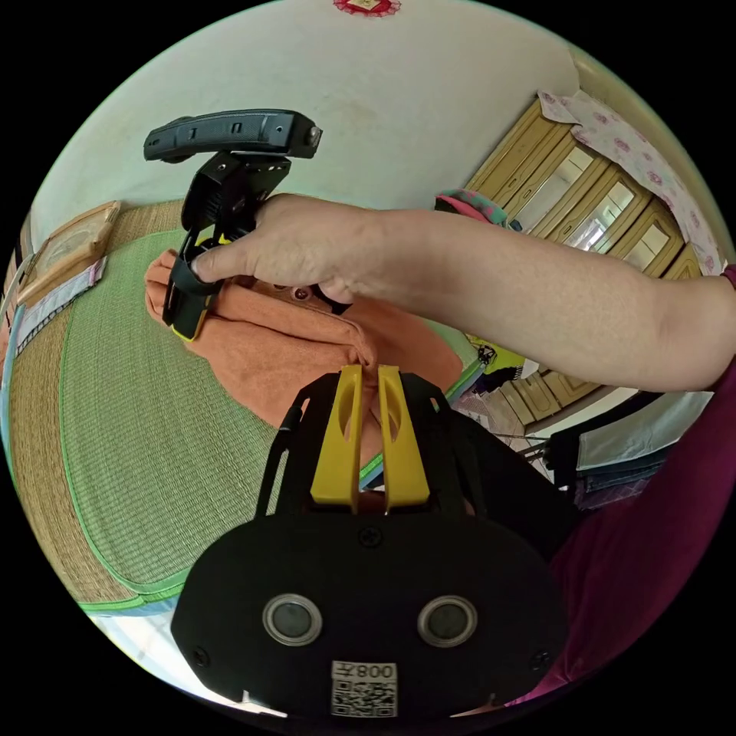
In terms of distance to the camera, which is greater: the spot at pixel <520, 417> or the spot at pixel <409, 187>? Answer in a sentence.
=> The spot at pixel <520, 417>, it's more distant.
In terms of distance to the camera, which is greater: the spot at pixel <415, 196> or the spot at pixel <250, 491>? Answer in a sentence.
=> The spot at pixel <415, 196>, it's more distant.
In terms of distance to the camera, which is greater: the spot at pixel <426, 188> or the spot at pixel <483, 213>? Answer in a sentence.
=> The spot at pixel <426, 188>, it's more distant.
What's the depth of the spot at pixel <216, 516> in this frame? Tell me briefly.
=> About 0.24 m.
